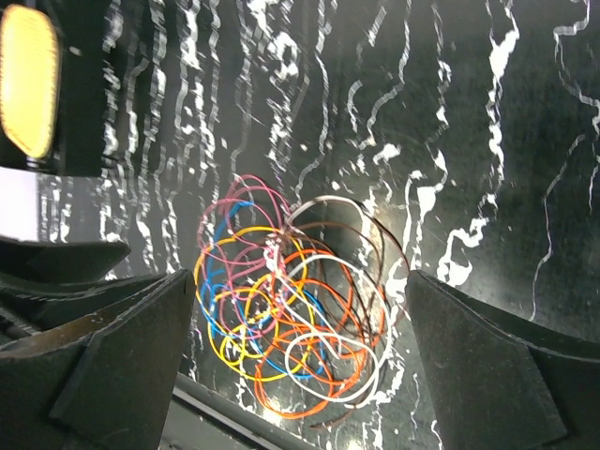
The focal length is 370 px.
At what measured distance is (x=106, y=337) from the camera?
82mm

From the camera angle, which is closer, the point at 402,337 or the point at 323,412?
the point at 402,337

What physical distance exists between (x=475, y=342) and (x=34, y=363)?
92 millimetres

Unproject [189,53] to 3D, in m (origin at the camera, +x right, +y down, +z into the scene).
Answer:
(-0.129, -0.198, 0.412)

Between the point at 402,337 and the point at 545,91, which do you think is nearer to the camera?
the point at 545,91

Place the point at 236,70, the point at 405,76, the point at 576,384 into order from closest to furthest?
the point at 576,384 → the point at 405,76 → the point at 236,70

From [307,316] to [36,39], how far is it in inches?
20.93

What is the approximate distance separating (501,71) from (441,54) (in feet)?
0.146

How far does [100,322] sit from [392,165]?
0.823 feet

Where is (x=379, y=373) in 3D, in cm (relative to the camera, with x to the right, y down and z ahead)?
(6.5, 12.5, 31.6)

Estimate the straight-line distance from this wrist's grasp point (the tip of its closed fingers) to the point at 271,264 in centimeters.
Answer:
22.5

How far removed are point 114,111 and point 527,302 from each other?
1.731ft

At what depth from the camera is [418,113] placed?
281 mm

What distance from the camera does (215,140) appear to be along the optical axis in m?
0.400

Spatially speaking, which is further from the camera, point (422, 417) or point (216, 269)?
point (216, 269)

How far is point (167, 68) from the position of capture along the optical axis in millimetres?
435

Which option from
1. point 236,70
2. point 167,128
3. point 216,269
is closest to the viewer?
point 236,70

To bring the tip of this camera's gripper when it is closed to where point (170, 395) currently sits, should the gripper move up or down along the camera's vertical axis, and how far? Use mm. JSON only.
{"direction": "down", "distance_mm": 36}

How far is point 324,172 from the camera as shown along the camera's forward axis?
0.330 metres

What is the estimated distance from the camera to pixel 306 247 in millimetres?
346

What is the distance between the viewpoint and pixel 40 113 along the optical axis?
0.513 metres

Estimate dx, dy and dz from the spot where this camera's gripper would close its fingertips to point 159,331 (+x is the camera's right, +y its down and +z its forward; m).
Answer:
(-0.042, 0.012, -0.037)

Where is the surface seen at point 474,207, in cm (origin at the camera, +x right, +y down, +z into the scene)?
(12.4, -1.6, 26.5)

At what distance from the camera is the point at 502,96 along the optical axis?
250 millimetres

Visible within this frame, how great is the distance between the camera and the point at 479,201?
26.3 centimetres

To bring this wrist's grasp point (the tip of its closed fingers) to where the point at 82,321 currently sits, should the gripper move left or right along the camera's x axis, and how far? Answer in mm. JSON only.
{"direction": "left", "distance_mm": 54}

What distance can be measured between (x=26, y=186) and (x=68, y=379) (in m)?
0.762
